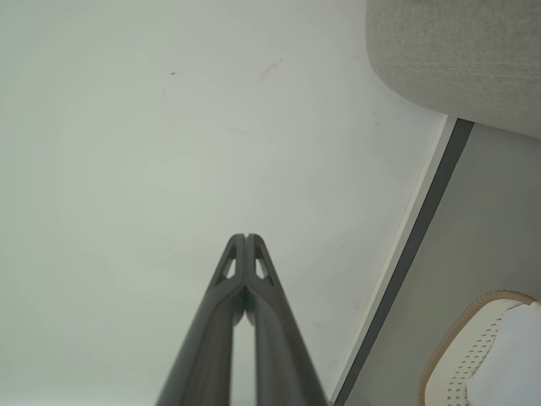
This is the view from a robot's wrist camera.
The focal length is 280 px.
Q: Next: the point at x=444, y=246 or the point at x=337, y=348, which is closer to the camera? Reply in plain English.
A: Looks like the point at x=444, y=246.
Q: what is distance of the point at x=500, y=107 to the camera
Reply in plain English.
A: Maybe 23.3 cm.
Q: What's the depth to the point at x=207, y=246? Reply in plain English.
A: Looks like 63.4 cm.
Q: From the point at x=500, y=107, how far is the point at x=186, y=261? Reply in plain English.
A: Looks like 60.7 cm.
